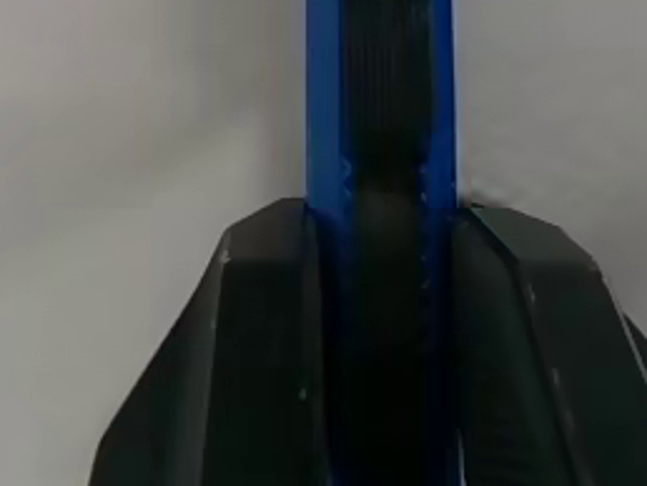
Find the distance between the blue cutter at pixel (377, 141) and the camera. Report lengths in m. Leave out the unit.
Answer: 0.094
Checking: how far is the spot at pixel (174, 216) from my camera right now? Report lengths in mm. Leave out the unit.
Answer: 106
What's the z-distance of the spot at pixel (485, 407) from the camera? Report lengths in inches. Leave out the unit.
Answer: 3.1
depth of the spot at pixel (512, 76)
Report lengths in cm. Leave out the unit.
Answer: 10.3
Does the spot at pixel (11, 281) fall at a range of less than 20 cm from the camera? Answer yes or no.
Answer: yes
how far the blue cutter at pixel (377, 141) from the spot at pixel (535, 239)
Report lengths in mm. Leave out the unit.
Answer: 18
